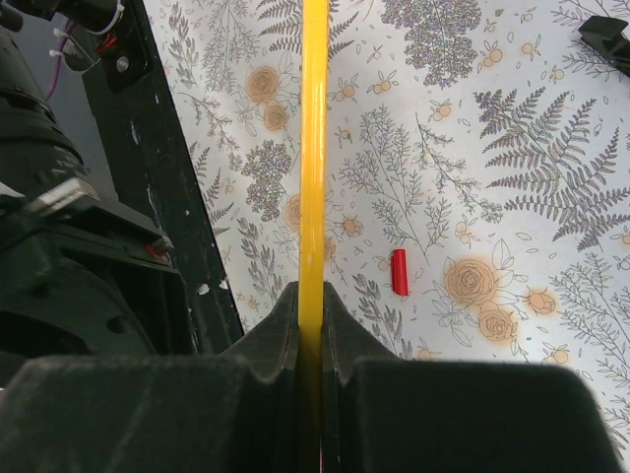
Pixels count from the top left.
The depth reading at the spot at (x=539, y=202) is 0.315 m.
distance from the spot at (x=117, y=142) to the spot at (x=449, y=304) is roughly 0.441 m
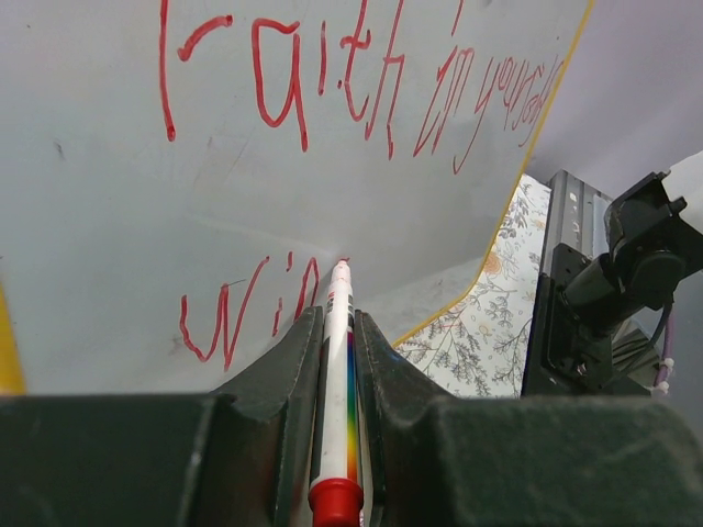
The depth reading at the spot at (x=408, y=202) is 0.216 m.
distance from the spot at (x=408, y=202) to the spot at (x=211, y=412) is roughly 0.192 m
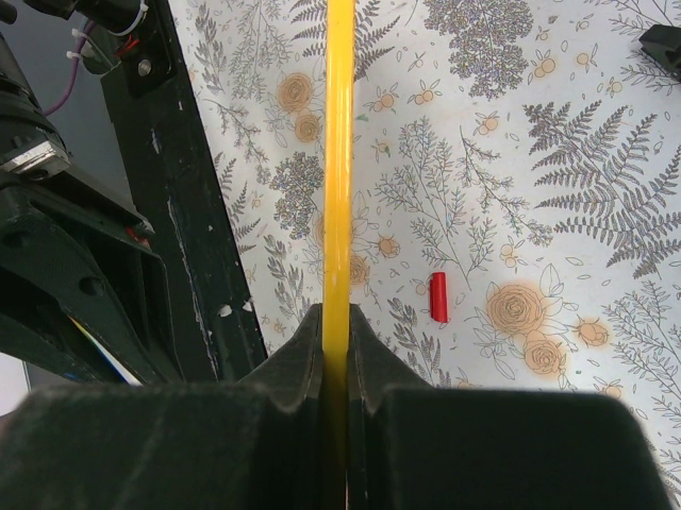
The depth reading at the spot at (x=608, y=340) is 0.308 m.
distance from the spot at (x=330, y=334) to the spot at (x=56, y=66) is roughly 0.656 m
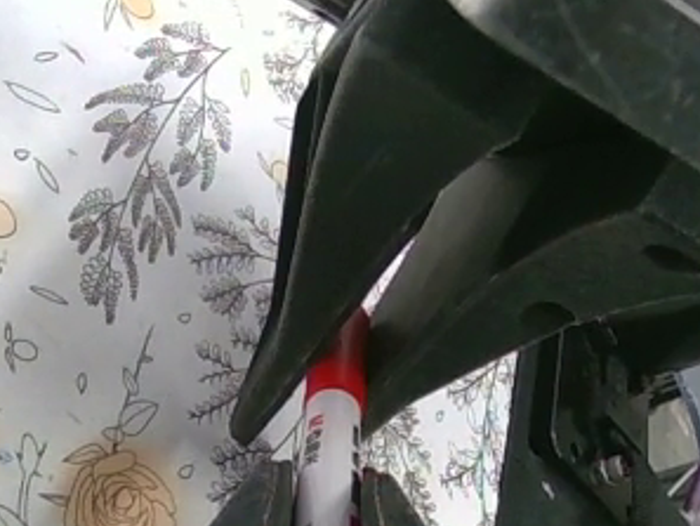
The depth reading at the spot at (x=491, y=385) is 0.311 m.
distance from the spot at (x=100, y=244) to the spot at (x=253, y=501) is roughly 0.100 m
